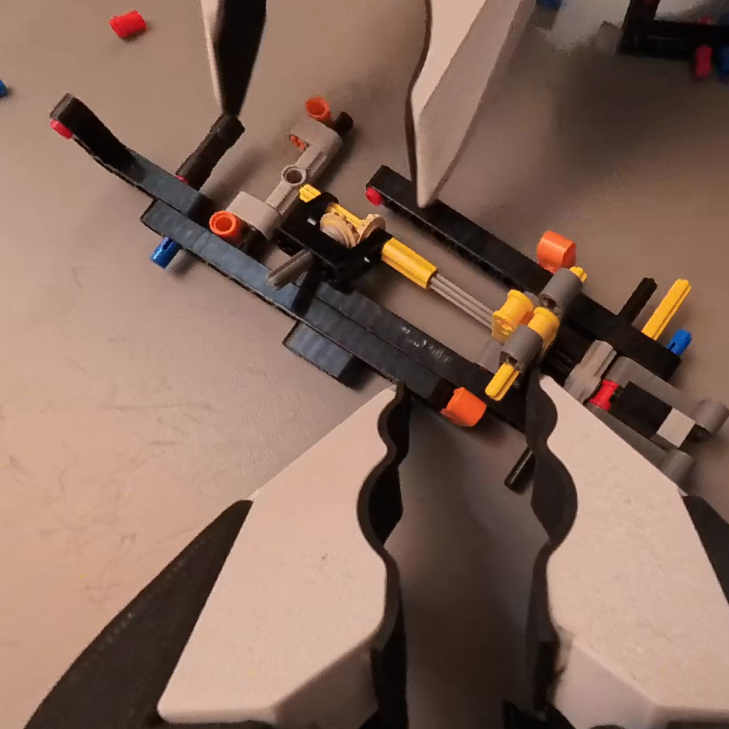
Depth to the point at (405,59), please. It's 0.203 meters away.
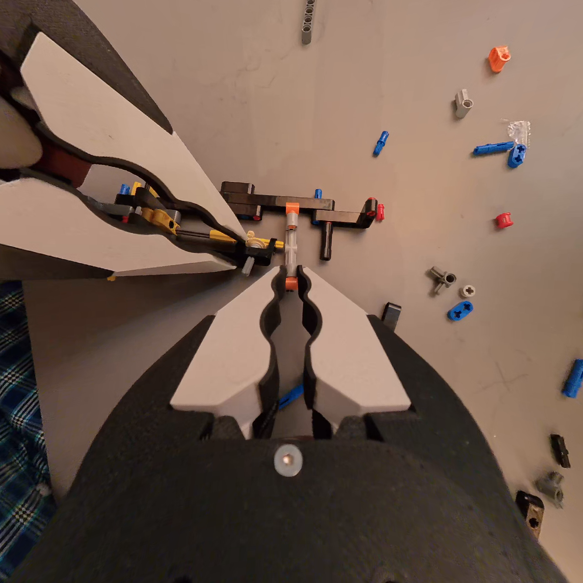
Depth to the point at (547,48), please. It's 0.179 meters away.
